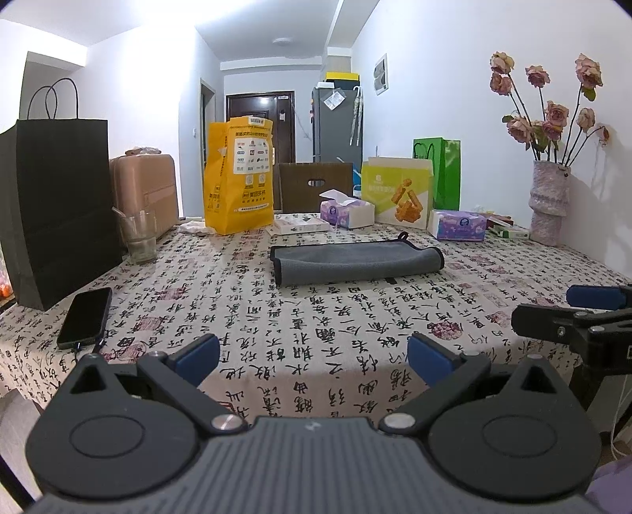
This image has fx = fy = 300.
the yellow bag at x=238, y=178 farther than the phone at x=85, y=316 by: 0.4 m.
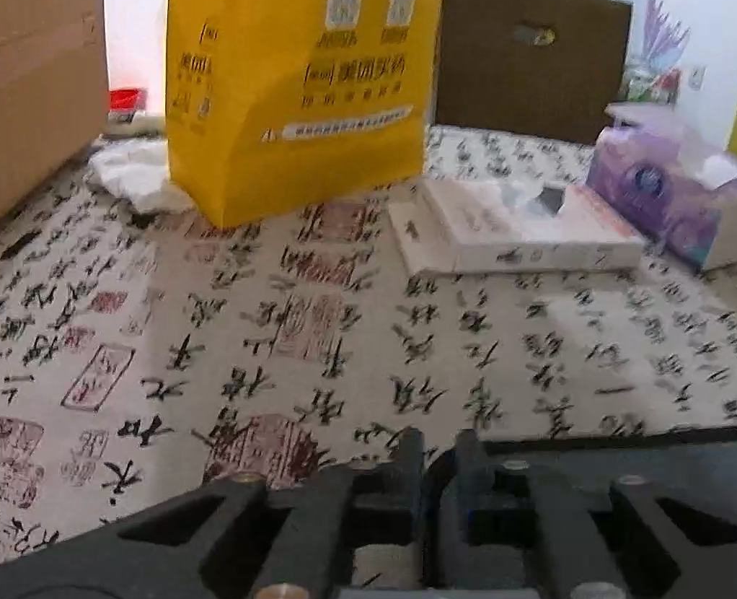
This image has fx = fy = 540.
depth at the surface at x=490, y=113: 1.0 m.
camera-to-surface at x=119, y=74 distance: 2.5 m.
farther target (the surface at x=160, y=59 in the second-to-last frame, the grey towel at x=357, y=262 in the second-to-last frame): The surface at x=160, y=59 in the second-to-last frame.
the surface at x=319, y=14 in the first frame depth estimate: 2.6 m.
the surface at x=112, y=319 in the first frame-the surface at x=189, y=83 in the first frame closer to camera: The surface at x=112, y=319 in the first frame.
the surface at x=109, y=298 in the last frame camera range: 0.3 m.
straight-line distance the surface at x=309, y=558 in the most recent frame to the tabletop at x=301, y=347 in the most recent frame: 0.2 m.
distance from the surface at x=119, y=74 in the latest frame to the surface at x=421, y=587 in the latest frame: 3.0 m.
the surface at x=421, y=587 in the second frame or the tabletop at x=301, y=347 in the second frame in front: The surface at x=421, y=587 in the second frame.
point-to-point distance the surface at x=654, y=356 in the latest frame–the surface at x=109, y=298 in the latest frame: 0.3 m.
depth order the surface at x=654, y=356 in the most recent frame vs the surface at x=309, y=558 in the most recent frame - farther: The surface at x=654, y=356 in the most recent frame.
